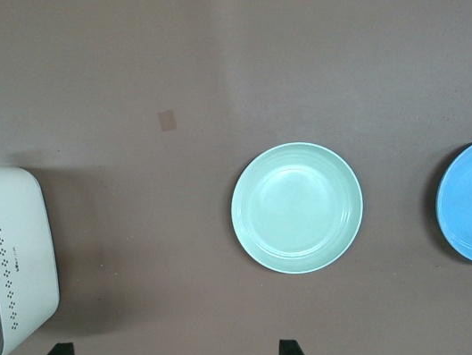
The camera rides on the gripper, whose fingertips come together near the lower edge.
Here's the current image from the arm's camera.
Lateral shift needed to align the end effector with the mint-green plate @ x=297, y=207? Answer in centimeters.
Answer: right: 16.0cm
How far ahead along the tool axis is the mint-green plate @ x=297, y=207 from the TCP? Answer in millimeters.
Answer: 379mm
